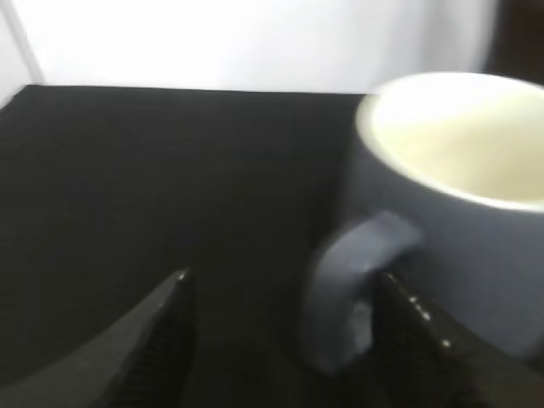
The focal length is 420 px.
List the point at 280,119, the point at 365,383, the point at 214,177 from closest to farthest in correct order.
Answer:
1. the point at 365,383
2. the point at 214,177
3. the point at 280,119

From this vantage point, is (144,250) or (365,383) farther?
(144,250)

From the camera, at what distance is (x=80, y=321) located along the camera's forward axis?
170 mm

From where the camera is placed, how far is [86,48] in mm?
336

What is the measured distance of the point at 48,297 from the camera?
7.10 inches

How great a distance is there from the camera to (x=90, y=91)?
1.078 feet

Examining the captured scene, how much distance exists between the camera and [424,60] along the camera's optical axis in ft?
0.992

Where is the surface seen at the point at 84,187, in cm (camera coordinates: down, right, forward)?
(-0.1, -10.6, 23.7)

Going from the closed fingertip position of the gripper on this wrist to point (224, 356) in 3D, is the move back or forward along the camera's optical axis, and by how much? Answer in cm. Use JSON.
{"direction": "forward", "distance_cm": 3.7}

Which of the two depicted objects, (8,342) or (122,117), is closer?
(8,342)

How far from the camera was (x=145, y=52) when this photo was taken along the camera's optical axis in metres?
0.331

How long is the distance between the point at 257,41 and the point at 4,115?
7.52 inches

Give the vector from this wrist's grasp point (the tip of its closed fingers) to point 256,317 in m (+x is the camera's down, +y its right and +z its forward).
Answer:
(0.016, -0.009, 0.048)

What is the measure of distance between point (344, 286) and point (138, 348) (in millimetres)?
54

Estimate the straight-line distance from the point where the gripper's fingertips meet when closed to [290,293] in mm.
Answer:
58

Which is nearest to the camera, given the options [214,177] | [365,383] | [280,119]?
[365,383]

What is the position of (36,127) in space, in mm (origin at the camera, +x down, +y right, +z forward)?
(-42, -162, 289)

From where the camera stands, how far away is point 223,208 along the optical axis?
21.8 centimetres

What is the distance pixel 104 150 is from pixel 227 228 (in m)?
0.111

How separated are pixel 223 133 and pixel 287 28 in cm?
9.4

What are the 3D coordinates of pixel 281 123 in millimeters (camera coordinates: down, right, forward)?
(-45, 6, 282)

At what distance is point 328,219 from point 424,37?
0.166 metres

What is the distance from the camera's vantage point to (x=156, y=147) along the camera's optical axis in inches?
10.44

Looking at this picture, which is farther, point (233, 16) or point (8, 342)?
point (233, 16)

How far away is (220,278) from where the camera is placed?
0.602 ft

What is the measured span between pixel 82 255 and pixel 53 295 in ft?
0.074

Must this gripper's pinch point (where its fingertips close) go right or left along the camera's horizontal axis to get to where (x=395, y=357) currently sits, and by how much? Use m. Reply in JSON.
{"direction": "right", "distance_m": 0.029}
